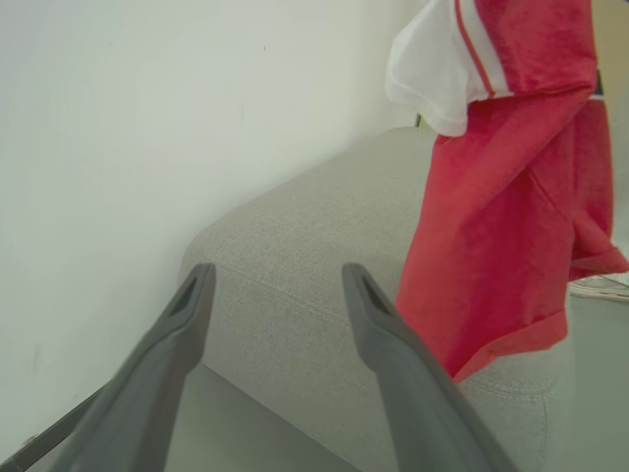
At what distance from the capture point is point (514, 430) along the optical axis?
0.31 metres

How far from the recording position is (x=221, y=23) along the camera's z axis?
0.51 meters

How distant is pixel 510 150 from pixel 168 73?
477 millimetres

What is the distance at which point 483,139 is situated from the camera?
21.5cm

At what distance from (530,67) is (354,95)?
91.0cm

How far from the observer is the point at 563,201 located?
21.0cm

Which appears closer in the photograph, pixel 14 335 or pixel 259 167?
pixel 14 335

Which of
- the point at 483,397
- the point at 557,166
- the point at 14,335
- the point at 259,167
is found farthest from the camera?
the point at 259,167

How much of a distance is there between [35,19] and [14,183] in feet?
0.62

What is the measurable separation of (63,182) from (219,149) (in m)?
0.28

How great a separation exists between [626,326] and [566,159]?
2.819 ft

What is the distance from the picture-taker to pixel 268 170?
773mm

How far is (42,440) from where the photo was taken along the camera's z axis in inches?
18.81

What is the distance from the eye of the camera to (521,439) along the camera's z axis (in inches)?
12.18

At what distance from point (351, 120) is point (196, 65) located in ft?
2.15

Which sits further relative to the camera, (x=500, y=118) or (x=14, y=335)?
(x=14, y=335)

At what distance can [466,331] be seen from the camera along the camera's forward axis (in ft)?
0.77

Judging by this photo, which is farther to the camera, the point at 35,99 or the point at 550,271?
the point at 35,99

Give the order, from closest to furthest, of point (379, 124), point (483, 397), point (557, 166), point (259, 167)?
1. point (557, 166)
2. point (483, 397)
3. point (259, 167)
4. point (379, 124)

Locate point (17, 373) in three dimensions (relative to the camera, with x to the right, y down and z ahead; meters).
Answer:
(-0.436, 0.204, 0.420)

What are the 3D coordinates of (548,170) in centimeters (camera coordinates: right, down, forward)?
(14.7, -4.1, 20.6)

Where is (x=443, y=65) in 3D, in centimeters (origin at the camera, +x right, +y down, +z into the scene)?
(8.0, -10.5, 19.8)

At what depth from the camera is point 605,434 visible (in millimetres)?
537
